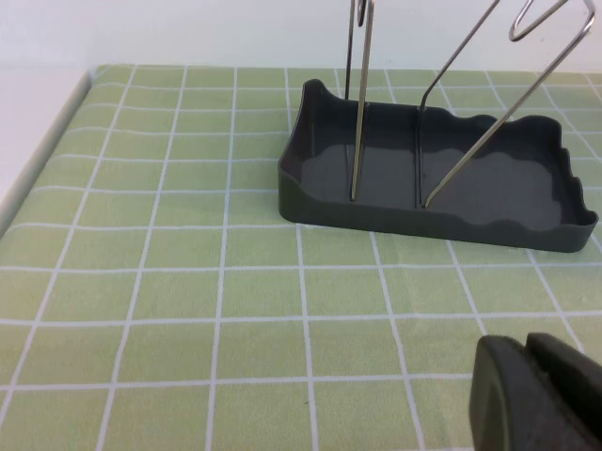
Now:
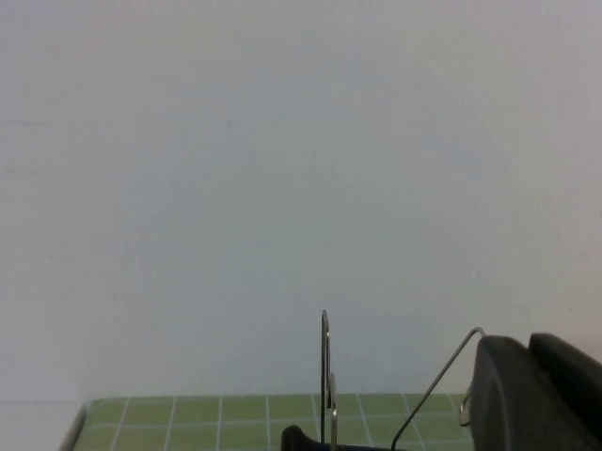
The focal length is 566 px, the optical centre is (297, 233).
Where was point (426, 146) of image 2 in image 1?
out of view
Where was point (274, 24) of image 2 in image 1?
out of view
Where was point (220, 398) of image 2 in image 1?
[235, 69]
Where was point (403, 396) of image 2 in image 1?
[435, 72]
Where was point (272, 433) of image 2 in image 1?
[291, 98]
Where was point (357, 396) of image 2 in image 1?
[385, 71]
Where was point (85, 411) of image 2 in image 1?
[90, 76]
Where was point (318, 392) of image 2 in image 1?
[342, 66]
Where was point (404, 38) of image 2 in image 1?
out of view
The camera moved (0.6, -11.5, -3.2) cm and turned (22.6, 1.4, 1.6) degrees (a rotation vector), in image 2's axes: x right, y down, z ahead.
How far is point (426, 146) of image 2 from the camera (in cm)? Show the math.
Same point in image 1: out of view, so can't triangulate
Depth by eye: about 55.5 cm
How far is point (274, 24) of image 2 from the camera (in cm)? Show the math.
Same point in image 1: out of view, so can't triangulate
Depth by eye: about 50.9 cm
